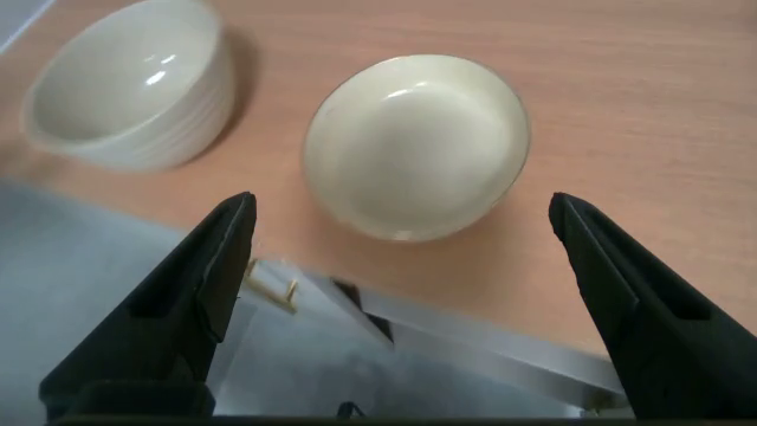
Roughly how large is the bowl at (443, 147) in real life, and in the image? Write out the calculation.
Actual size ≈ 14.8 cm
Edge pixels: (304, 147), (528, 147)
Size in the image = 528 − 304 = 224 px
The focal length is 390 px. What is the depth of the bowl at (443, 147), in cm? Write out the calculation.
Distance = focal length × actual size / size in the image = 390 × 14.8 / 224 = 25.8 cm
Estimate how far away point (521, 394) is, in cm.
85.6
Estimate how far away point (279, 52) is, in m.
0.361
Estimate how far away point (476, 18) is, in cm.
33.5
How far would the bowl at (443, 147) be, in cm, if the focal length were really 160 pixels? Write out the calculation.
Distance = focal length × actual size / size in the image = 160 × 14.8 / 224 = 10.6 cm
